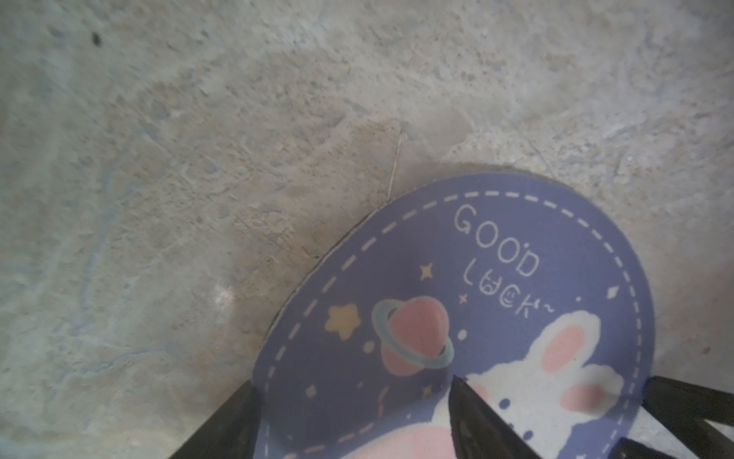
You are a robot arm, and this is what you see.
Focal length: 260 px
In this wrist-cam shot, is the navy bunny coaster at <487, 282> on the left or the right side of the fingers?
Easy: right.
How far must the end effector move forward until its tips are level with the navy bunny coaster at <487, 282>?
Still 10 mm.
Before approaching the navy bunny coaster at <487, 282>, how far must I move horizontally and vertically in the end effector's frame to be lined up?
The gripper should go 44 mm right and 34 mm up.
